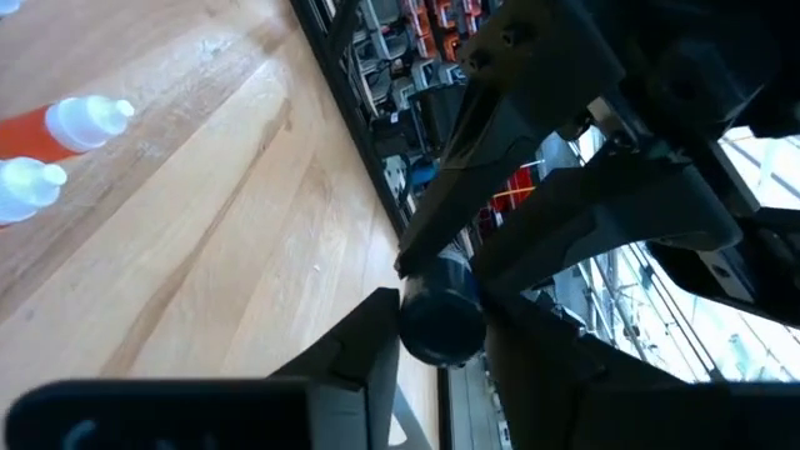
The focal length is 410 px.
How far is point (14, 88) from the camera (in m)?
0.150
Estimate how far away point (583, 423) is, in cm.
5.8
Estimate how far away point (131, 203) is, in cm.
18.7
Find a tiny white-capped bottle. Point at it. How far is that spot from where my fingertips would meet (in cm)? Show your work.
Where the fingertips would meet: pixel (441, 295), depth ≈ 10.9 cm
Tiny white-capped bottle: pixel (73, 125), depth ≈ 13.4 cm
Ahead = object depth − fingertip depth = 13.4 − 10.9 = 2.5 cm
Right of the fingertips ≈ -12.1 cm
Down from the fingertips ≈ -5.3 cm
Distance = √(ahead² + right² + down²) = √(2.5² + (-12.1)² + (-5.3)²) = 13.4 cm
